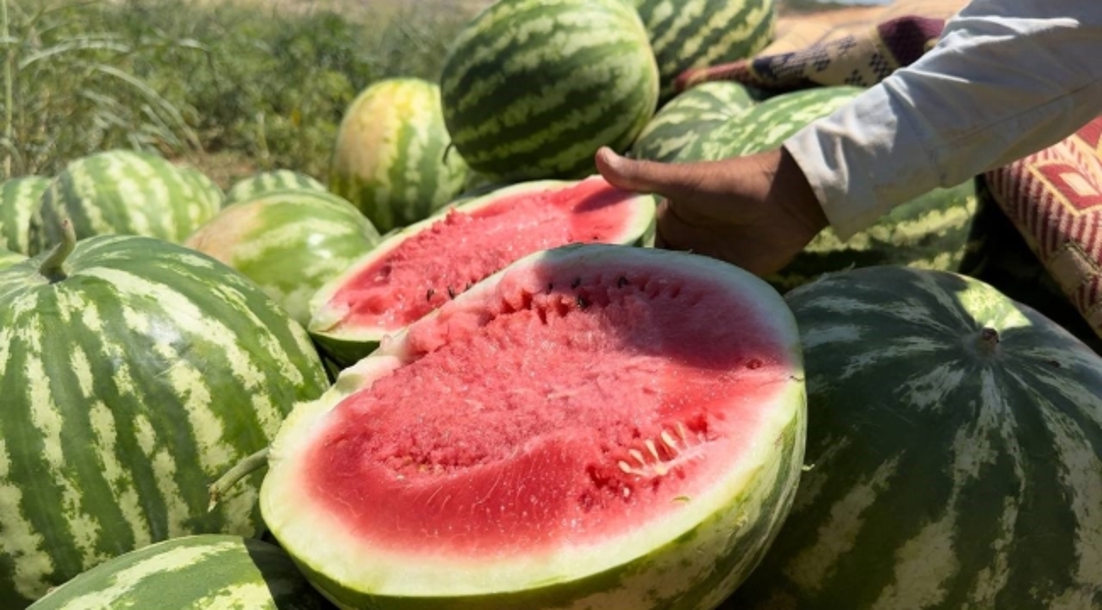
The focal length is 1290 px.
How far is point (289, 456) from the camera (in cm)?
109.9
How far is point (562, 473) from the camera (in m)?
1.007
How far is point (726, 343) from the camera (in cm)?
107.0
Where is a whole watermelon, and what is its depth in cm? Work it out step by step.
Location: (289, 243)
Endpoints: (185, 243), (375, 243)
Apparent span = 375 - 185 = 190 px
True span ≈ 24.0 cm
Depth = focal length × true span / apparent span = 1290 × 24.0 / 190 = 162.9 cm
